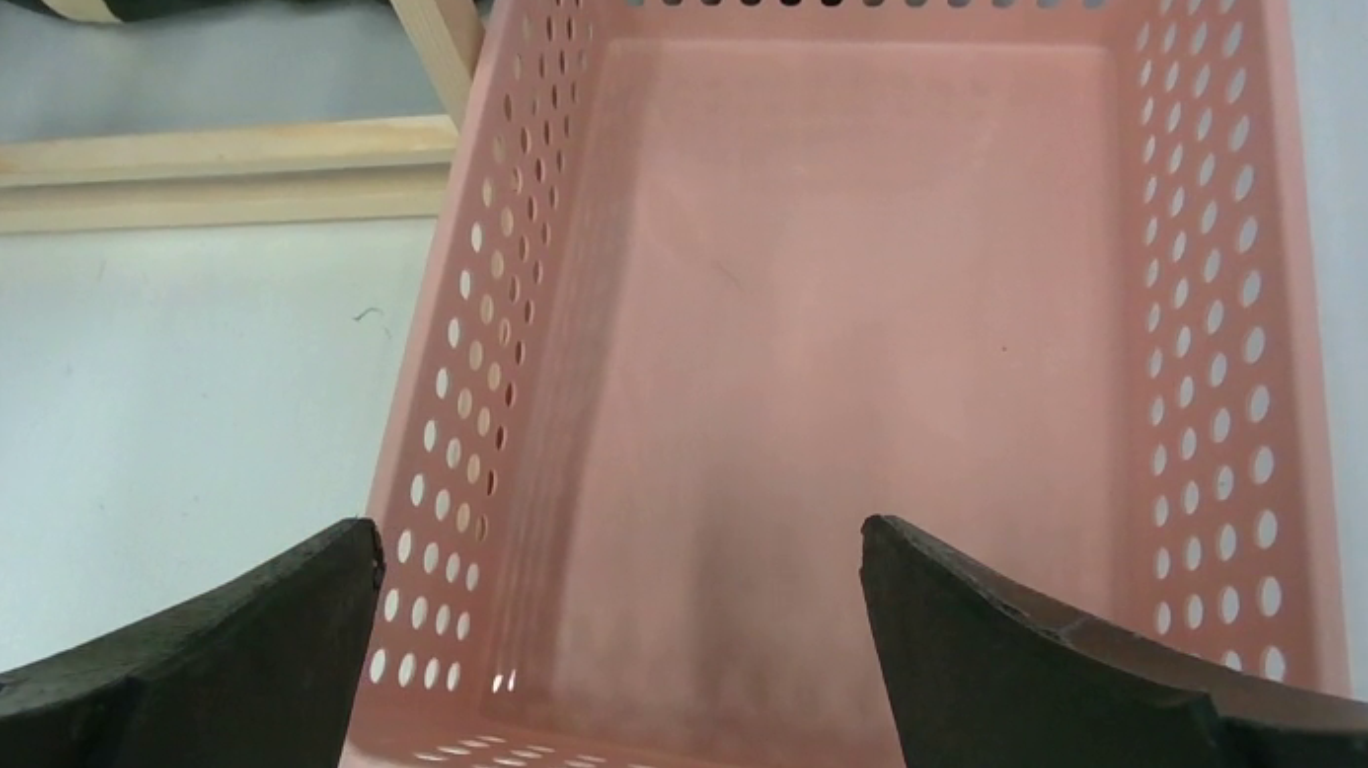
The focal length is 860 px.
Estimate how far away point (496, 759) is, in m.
0.210
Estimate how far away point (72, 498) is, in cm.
31.5
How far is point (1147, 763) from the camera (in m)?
0.067
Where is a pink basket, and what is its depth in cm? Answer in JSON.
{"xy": [869, 259], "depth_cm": 29.7}
